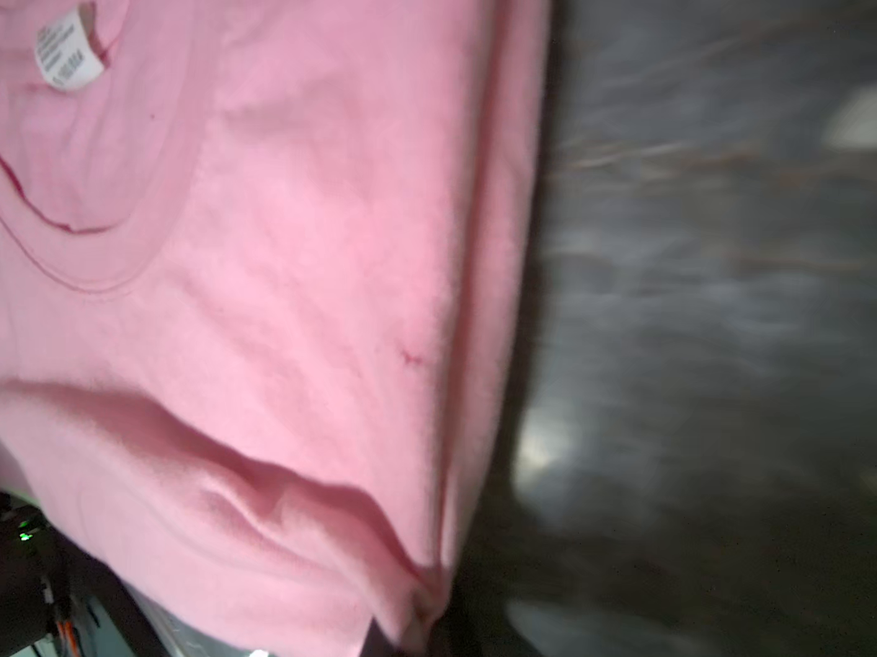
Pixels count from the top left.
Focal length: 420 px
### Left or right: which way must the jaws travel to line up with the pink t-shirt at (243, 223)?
Left, as far as I can tell.

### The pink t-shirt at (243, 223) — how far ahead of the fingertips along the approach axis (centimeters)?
Roughly 2.9 cm.

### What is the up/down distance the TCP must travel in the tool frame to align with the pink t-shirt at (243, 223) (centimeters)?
You need 7.3 cm up.

